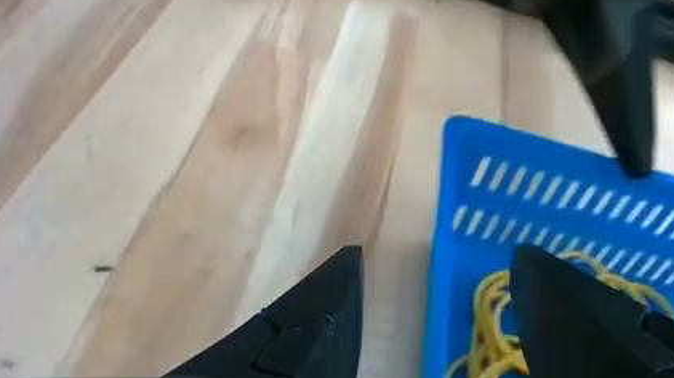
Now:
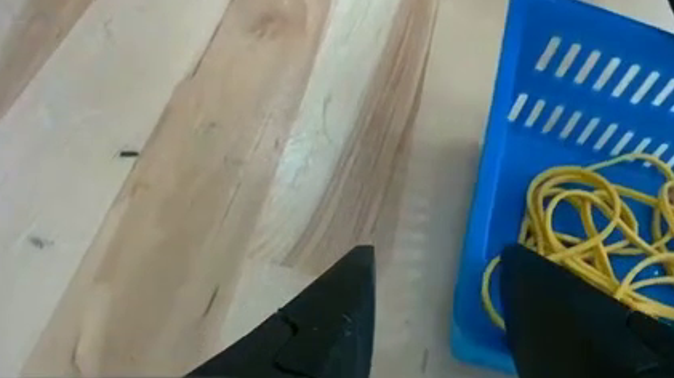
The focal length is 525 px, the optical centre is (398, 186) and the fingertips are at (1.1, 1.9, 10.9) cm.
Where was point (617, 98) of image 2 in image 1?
[545, 205]
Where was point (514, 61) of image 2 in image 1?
[452, 179]
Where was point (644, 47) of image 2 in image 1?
[568, 164]
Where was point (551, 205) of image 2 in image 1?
[498, 308]
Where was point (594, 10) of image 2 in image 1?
[523, 135]
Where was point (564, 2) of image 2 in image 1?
[494, 129]
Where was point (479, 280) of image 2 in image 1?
out of view
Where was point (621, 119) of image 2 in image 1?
[552, 223]
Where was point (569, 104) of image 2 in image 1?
[504, 213]
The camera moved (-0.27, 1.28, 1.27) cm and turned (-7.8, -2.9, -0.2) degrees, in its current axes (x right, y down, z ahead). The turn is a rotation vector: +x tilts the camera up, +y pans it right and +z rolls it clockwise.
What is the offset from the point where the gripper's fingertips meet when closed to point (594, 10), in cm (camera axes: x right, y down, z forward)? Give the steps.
Match in image 1: (523, 135)
Lens distortion: small
With the camera's turn undone = (523, 135) rotated by (7.8, 2.9, 0.2) degrees = (555, 61)
Parallax in y = 61 - 10 = 51 px
Pixels from centre = 61 - 186 = -125 px
Depth = (focal length × move down - pixels from centre × move ahead) / parallax = (525 × 1.28 - (-125) × 1.27) / 51 = (672 - (-158.75)) / 51 = 830.75 / 51 = 16.3 cm
Right of the camera = (x - centre x) × depth / focal length = (594 - 398) × 16.3 / 525 = 6.1 cm
Down from the camera = (y - centre y) × depth / focal length = (10 - 186) × 16.3 / 525 = -5.5 cm
Offset = (right, down, depth) - fingertips = (6.1, -5.5, 16.3) - (1.1, 1.9, 10.9) = (5.0, -7.4, 5.4) cm
Between the fingers? no
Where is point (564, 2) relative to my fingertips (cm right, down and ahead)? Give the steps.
Match in image 1: (494, 129)
Lens distortion: small
With the camera's turn undone = (494, 129) rotated by (7.8, 2.9, 0.2) degrees = (525, 54)
Parallax in y = 54 - 2 = 52 px
Pixels from centre = 54 - 186 = -132 px
Depth = (focal length × move down - pixels from centre × move ahead) / parallax = (525 × 1.28 - (-132) × 1.27) / 52 = (672 - (-167.64)) / 52 = 839.64 / 52 = 16.1 cm
Right of the camera = (x - centre x) × depth / focal length = (564 - 398) × 16.1 / 525 = 5.1 cm
Down from the camera = (y - centre y) × depth / focal length = (2 - 186) × 16.1 / 525 = -5.6 cm
Offset = (right, down, depth) - fingertips = (5.1, -5.6, 16.1) - (1.1, 1.9, 10.9) = (4.0, -7.5, 5.2) cm
Between the fingers? no
